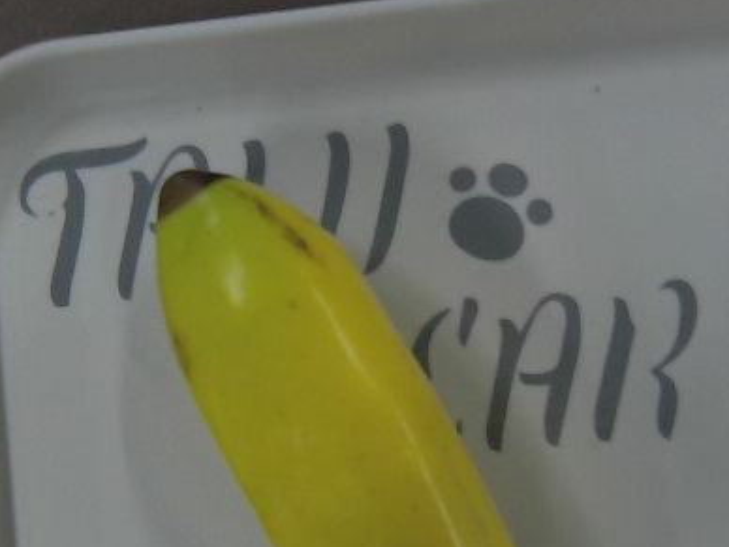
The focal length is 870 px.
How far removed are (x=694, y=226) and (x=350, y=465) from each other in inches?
3.12

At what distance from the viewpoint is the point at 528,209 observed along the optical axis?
0.543 feet

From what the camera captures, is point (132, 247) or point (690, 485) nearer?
point (690, 485)

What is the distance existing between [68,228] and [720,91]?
5.07 inches

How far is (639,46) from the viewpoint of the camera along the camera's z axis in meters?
0.164

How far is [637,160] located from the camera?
0.163 metres

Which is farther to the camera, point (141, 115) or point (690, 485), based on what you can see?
point (141, 115)

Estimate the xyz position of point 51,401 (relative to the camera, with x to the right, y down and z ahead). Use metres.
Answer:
(-0.061, 0.025, 0.176)

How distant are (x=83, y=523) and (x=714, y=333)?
0.414ft

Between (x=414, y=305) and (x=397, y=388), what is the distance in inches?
1.41

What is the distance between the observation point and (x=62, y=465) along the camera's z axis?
0.174m

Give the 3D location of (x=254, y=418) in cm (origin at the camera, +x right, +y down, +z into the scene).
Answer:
(-1.7, 2.3, 13.9)

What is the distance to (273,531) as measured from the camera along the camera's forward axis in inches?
5.60

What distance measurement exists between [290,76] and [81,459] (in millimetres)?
85

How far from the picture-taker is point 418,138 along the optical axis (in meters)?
0.170

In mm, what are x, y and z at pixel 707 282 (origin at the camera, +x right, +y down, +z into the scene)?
(64, 2, 159)

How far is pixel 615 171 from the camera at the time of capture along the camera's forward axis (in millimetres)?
164

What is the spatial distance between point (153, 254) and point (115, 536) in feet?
0.181

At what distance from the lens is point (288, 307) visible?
13.5 centimetres

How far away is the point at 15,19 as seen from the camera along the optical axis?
18.7 cm
